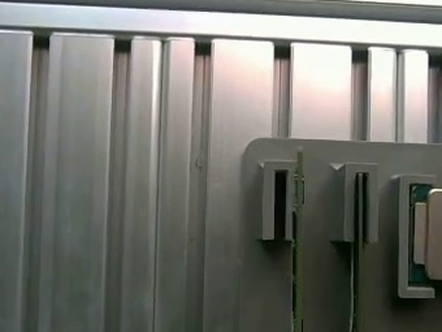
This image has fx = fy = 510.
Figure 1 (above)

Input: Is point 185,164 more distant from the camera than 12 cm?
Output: Yes.
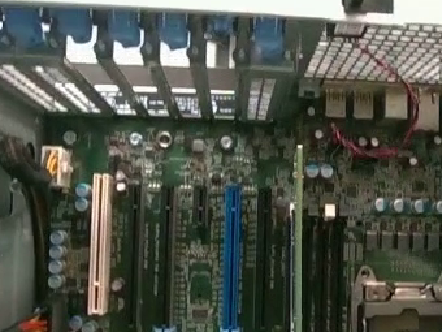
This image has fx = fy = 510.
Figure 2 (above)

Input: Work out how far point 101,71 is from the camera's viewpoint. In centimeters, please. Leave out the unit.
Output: 25.7
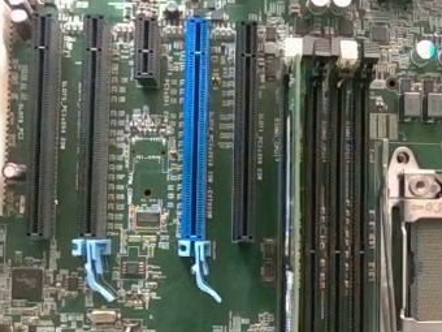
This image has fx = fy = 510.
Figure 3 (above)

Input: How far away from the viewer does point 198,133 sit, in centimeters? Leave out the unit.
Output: 21.0
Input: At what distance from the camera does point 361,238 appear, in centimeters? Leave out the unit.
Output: 20.7
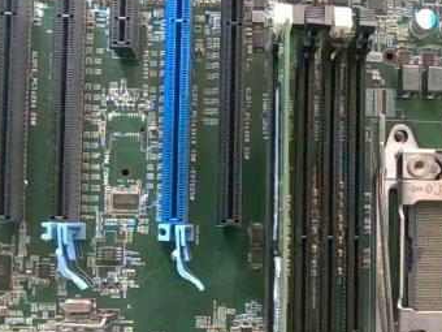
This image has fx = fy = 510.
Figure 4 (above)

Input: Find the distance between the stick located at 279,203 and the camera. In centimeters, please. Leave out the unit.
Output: 18.9
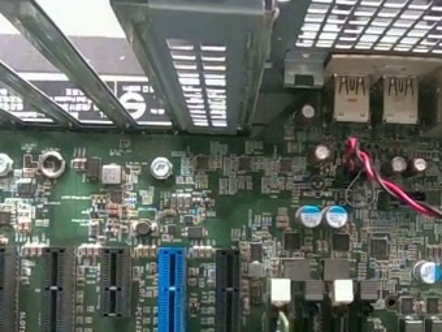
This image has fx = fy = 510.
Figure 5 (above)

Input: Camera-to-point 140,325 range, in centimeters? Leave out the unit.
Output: 18.8
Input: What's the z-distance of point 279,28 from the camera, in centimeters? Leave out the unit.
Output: 14.5
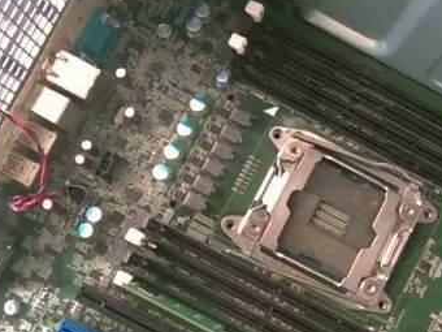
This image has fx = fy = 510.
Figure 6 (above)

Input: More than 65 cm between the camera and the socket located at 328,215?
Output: No.
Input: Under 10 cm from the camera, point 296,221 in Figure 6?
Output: No.
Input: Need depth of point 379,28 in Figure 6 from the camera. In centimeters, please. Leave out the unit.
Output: 26.3
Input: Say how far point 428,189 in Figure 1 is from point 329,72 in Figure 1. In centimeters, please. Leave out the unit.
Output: 7.7
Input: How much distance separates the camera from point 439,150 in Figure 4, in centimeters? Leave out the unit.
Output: 19.7
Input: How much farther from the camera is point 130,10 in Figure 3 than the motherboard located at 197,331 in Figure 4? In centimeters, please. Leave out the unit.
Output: 3.5
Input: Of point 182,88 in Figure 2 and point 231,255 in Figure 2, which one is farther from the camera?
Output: point 231,255 in Figure 2
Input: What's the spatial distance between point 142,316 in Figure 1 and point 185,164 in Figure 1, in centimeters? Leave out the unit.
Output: 7.6
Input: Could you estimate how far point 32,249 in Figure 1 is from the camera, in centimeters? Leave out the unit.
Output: 25.4
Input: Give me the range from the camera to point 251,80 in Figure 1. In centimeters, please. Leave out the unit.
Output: 26.2
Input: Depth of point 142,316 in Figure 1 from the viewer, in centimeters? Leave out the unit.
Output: 24.7
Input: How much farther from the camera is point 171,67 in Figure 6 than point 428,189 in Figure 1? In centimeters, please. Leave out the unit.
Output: 6.0
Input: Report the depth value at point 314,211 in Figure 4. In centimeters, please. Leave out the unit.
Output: 19.4
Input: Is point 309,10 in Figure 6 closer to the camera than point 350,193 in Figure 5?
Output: No.
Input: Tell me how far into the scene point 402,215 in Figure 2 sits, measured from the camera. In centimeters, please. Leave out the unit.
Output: 32.8
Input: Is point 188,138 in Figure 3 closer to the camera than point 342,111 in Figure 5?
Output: No.
